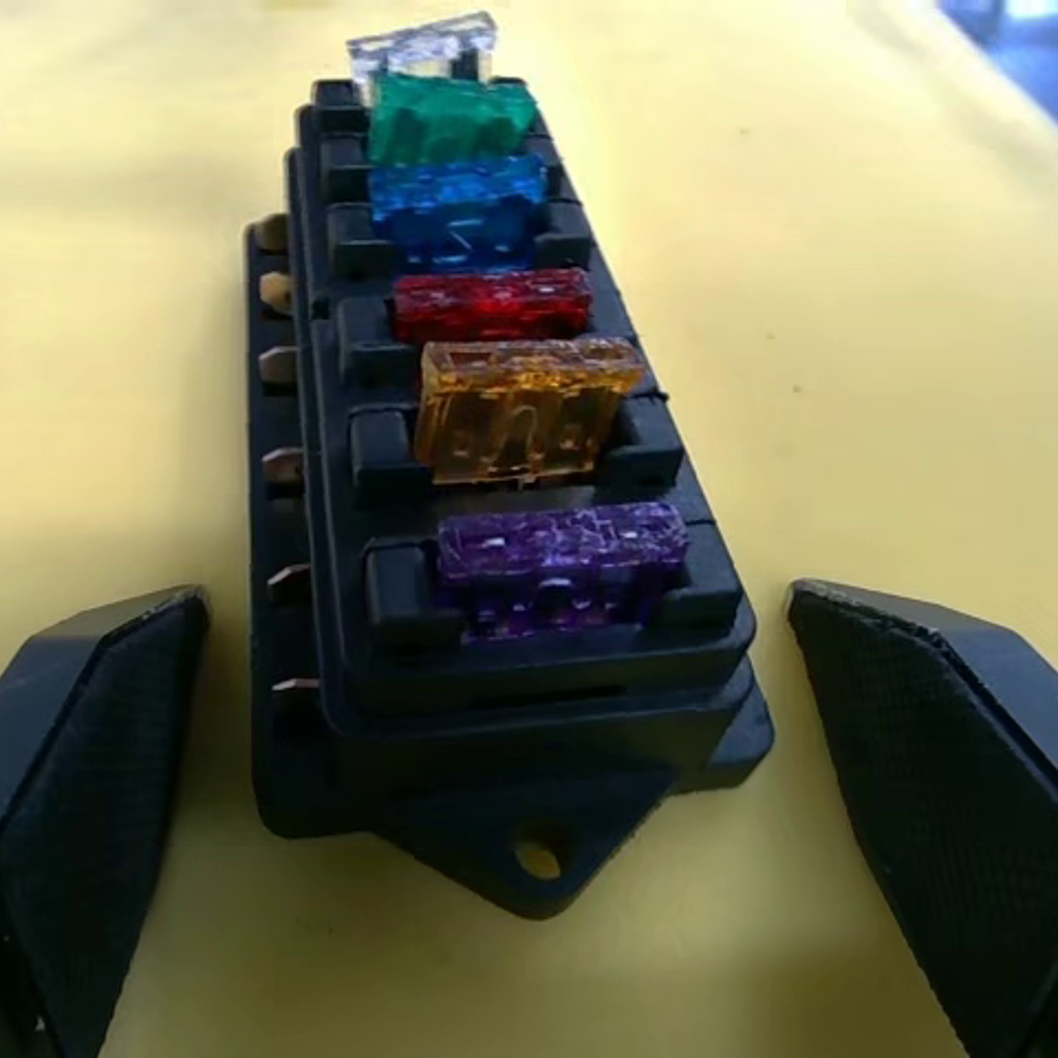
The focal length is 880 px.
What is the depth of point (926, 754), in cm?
7.5
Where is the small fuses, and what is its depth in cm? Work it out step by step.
Location: (486, 307)
Opposite edges: (392, 311), (590, 302)
Apparent size = sqrt((590 - 392)^2 + (311 - 302)^2) = 198 px
Physical size: about 2.3 cm
Depth = focal length * physical size / apparent size = 880 * 2.3 / 198 = 10.2 cm
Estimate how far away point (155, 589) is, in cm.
10.8
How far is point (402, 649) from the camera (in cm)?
7.5
